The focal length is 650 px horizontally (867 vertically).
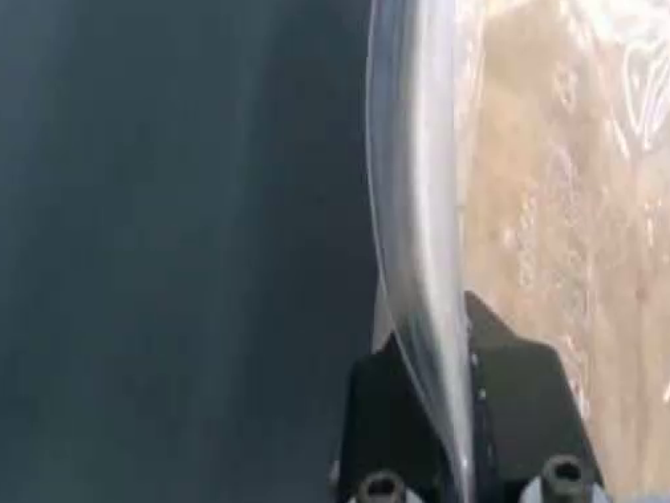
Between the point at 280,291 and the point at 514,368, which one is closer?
the point at 514,368

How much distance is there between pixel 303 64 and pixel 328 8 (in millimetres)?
22

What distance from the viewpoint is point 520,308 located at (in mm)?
185

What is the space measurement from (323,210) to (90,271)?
70 millimetres

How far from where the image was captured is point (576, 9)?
0.618 ft

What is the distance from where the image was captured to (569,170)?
0.189 metres

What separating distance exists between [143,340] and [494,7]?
0.117 meters

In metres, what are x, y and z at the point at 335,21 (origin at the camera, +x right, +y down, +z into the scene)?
(0.000, -0.053, 0.204)

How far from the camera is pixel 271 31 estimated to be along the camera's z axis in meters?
0.182

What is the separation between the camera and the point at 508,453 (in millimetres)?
106

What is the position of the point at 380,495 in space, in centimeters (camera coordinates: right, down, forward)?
(0.7, 2.9, 10.2)

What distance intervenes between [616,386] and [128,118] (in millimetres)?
140

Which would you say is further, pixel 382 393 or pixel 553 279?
pixel 553 279

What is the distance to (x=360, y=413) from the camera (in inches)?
4.68

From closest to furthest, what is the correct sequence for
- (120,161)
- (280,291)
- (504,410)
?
(504,410) < (120,161) < (280,291)

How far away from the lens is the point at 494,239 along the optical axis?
7.40 inches

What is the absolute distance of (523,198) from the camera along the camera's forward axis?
0.618 feet

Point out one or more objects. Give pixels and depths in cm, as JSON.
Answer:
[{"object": "tan bowl", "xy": [604, 186], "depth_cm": 18.8}]
